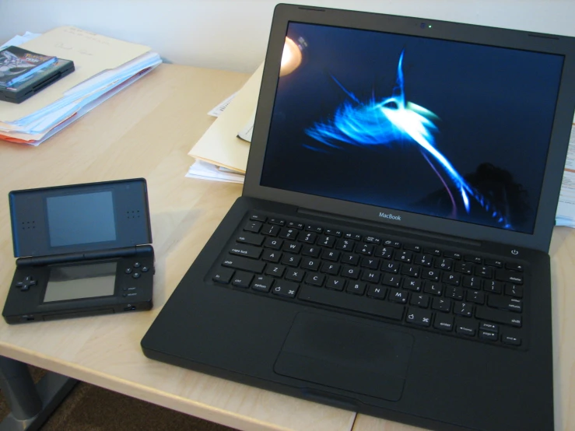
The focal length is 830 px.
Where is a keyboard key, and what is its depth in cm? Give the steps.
Location: (351, 303)
Edges: (299, 292), (402, 313)
Span in pixels = √((402 − 299)² + (313 − 292)²) = 105 px
True span ≈ 9.4 cm
Depth = focal length × true span / span in pixels = 830 × 9.4 / 105 = 74.3 cm
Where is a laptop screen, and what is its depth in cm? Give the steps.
Location: (412, 123)
Edges: (275, 104), (548, 141)
Span in pixels = √((548 − 275)² + (141 − 104)²) = 275 px
True span ≈ 27.2 cm
Depth = focal length × true span / span in pixels = 830 × 27.2 / 275 = 82.1 cm
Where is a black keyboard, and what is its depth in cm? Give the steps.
Location: (378, 279)
Edges: (226, 249), (523, 307)
Span in pixels = √((523 − 226)² + (307 − 249)²) = 303 px
True span ≈ 27.8 cm
Depth = focal length × true span / span in pixels = 830 × 27.8 / 303 = 76.2 cm
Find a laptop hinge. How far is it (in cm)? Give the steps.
Location: (392, 228)
Edges: (297, 209), (481, 243)
Span in pixels = √((481 − 297)² + (243 − 209)²) = 187 px
True span ≈ 18.3 cm
Depth = focal length × true span / span in pixels = 830 × 18.3 / 187 = 81.2 cm
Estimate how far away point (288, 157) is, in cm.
85.0
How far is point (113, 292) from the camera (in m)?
0.76
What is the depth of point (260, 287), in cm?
75.5
